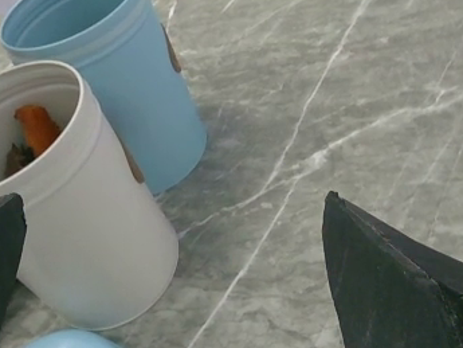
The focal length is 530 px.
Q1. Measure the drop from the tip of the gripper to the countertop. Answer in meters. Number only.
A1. 0.199

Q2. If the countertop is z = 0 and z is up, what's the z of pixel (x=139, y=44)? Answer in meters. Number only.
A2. 0.124

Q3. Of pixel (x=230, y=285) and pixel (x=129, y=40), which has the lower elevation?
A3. pixel (x=230, y=285)

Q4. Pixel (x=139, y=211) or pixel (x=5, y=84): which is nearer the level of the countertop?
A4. pixel (x=139, y=211)

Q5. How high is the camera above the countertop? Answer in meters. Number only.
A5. 0.311

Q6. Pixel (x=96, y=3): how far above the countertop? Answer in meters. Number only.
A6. 0.122

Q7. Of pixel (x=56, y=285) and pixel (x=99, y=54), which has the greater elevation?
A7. pixel (x=99, y=54)

